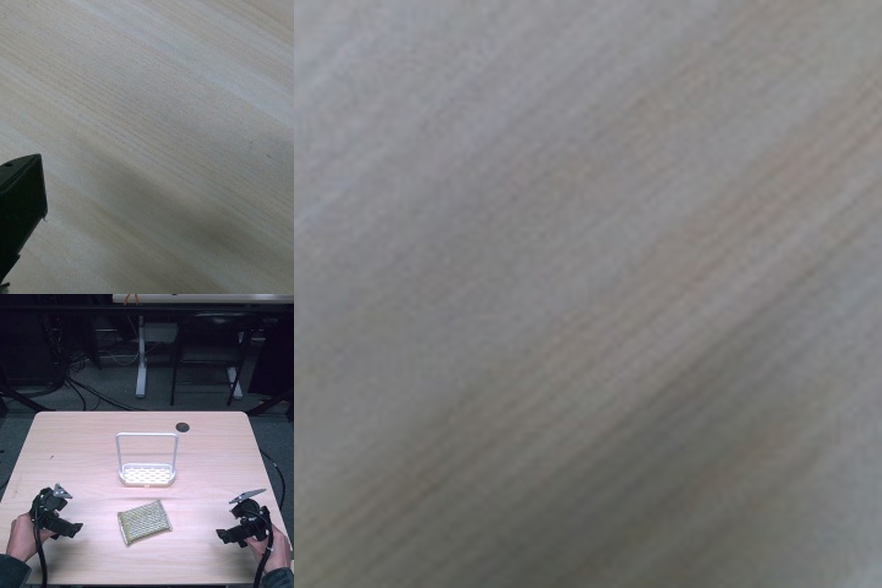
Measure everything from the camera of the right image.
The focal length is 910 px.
depth at the spot at <695, 480> = 5.3 inches
the spot at <879, 68> camera depth = 5.6 inches
point-to-point distance the spot at <804, 14>–the spot at <358, 182> = 2.9 inches
the spot at <401, 136> z distance from camera = 5.4 inches
